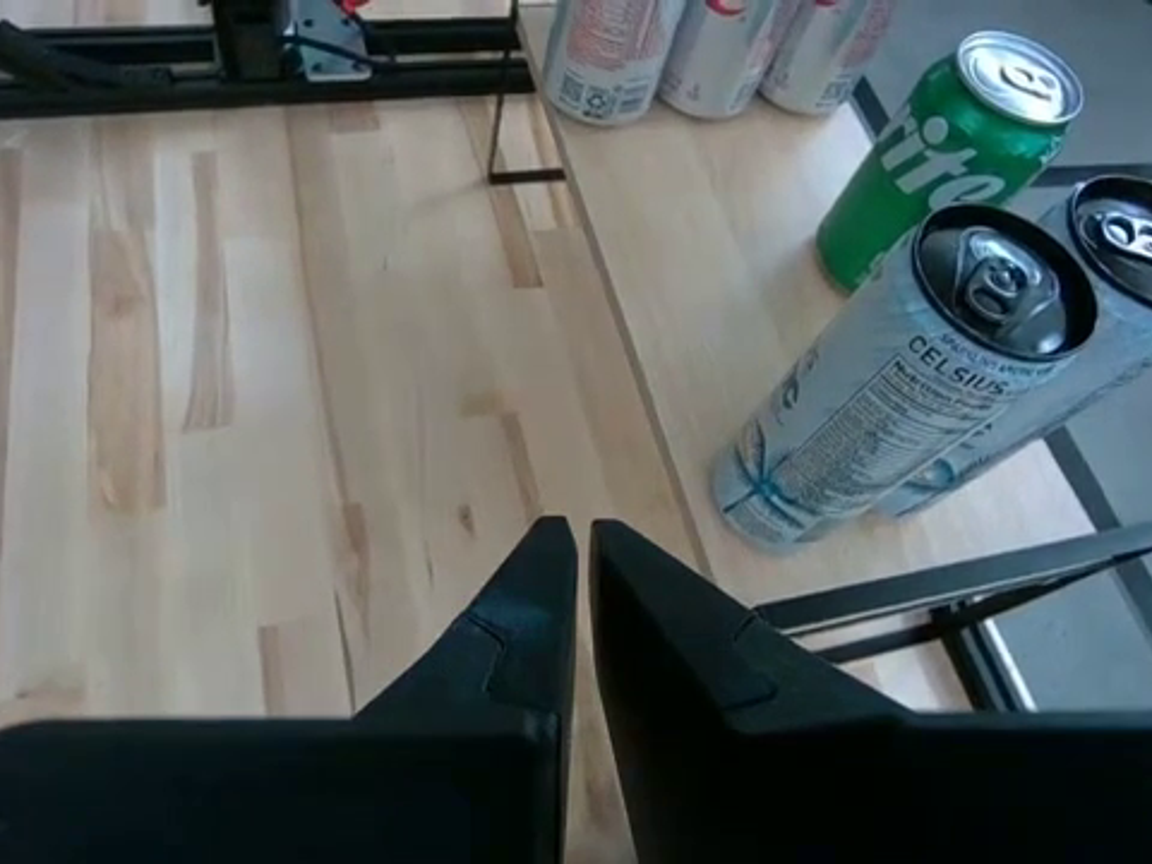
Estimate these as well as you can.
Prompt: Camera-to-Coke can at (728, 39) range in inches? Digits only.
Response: 16

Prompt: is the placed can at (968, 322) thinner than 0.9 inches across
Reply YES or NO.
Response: NO

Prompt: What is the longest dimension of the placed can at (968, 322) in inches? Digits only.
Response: 6

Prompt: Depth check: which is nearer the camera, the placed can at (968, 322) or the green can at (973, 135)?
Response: placed can

